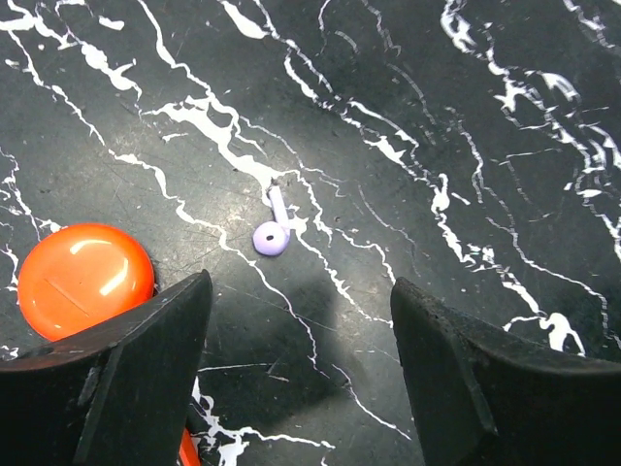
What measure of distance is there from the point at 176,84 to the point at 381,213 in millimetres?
121

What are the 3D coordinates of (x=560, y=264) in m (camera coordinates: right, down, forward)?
(0.148, 0.017, 0.216)

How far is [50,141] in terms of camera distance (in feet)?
0.56

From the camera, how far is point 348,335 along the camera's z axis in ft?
0.61

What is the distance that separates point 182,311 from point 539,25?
0.27 m

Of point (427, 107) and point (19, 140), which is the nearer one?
point (19, 140)

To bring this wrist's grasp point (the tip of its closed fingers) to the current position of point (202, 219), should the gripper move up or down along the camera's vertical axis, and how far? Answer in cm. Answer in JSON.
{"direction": "up", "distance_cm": 2.6}

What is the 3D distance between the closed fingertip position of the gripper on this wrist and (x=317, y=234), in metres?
0.04

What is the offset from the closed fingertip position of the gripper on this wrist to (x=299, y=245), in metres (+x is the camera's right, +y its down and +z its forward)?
(0.000, -0.014, 0.037)

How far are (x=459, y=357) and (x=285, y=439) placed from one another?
0.389 feet

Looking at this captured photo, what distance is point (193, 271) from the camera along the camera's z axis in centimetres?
17.4

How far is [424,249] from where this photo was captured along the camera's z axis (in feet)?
0.66

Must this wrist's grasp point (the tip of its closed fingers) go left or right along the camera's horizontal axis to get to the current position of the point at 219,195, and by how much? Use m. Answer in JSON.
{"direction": "left", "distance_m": 0.038}

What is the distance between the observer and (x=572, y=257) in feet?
0.72

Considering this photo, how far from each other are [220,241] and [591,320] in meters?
0.21

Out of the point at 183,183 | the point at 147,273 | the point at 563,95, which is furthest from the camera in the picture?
the point at 563,95

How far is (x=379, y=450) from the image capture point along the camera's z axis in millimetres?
181

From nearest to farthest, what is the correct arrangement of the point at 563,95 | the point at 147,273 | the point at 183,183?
the point at 147,273 < the point at 183,183 < the point at 563,95

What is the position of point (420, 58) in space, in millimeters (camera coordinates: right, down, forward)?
(67, -101, 216)

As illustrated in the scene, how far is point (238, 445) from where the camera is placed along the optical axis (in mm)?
168

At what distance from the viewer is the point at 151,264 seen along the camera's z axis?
0.530 ft

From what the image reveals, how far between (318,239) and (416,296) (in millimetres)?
78

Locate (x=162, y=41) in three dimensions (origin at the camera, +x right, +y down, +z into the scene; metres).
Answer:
(-0.070, -0.096, 0.186)

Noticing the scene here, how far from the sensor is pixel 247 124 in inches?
7.45

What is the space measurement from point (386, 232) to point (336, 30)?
11.4 cm

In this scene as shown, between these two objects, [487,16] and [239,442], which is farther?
[487,16]

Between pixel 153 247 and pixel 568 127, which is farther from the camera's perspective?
pixel 568 127
